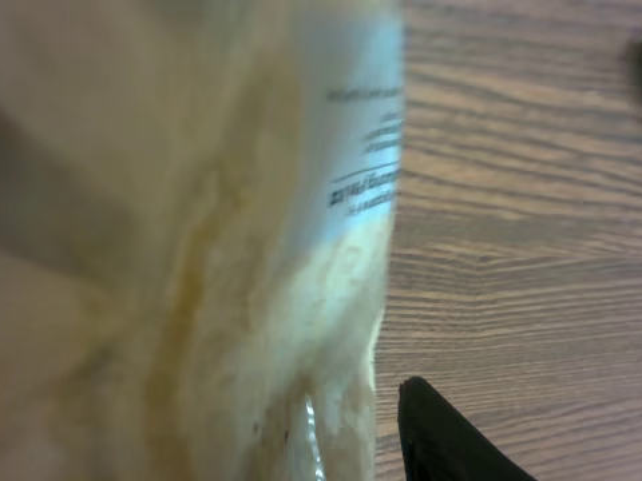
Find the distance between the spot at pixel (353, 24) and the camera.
13.9 cm.
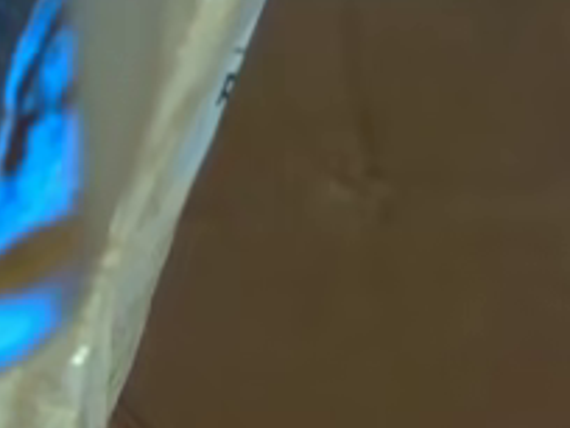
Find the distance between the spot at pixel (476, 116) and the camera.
24.2 cm.
